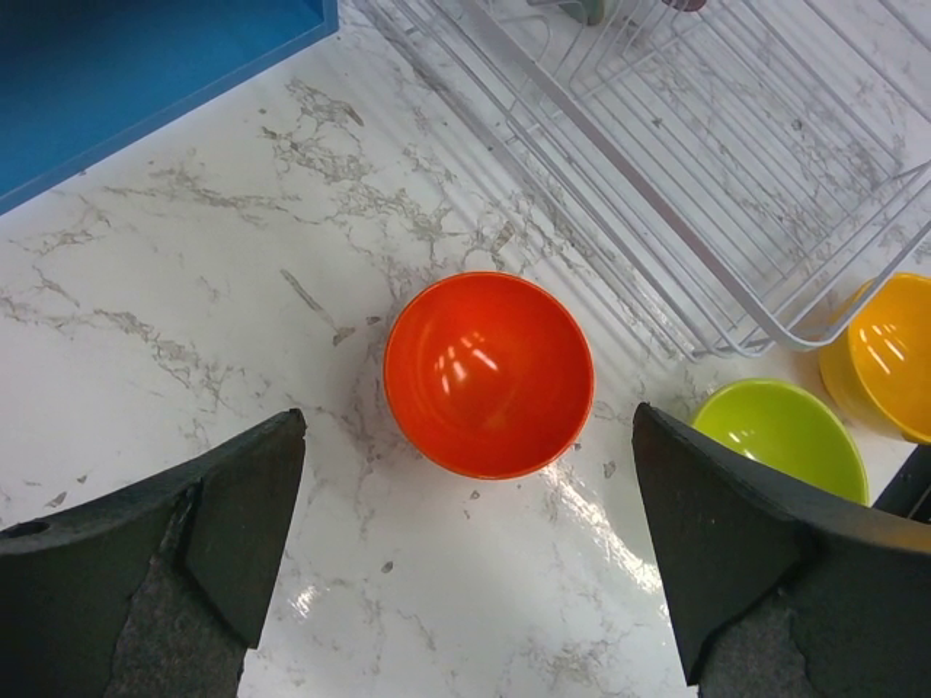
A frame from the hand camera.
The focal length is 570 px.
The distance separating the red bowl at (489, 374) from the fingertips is 18.1 centimetres.
